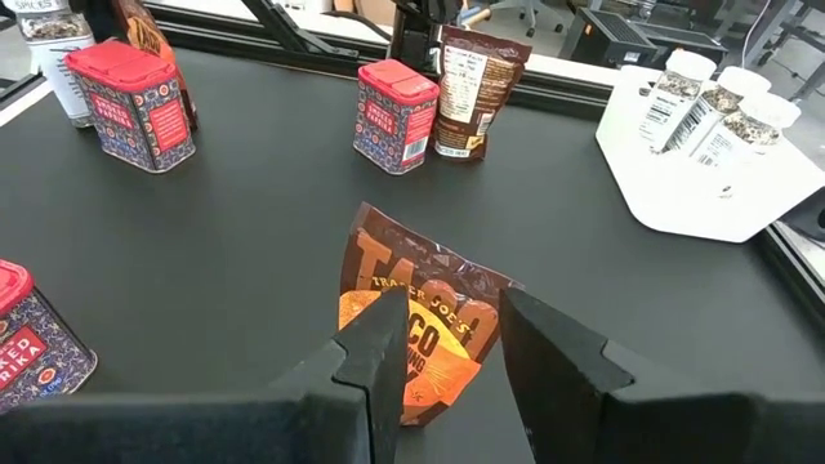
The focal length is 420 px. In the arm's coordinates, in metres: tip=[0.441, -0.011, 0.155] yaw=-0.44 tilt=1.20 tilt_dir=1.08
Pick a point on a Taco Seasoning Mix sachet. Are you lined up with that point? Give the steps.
Taco Seasoning Mix sachet: at (482, 58)
Going straight down, the gripper lands: below the image
Error right in the image ≈ 0.053 m
Error up in the image ≈ 0.303 m
Image right, in the arm's axes = (cos(yaw), sin(yaw)) = (cos(-0.44), sin(-0.44)) = (0.905, -0.426)
Image up, in the arm's axes = (-sin(yaw), cos(yaw)) = (0.426, 0.905)
Move = error right * image right + error up * image up = 0.053 * (0.905, -0.426) + 0.303 * (0.426, 0.905) = (0.177, 0.252) m
Target = tip + move = (0.441, -0.011) + (0.177, 0.252) = (0.618, 0.241) m
Distance to move = sqrt(0.177^2 + 0.252^2) = 0.308 m
Lined up (within 0.02 m)? 0.308 >= 0.02, so no
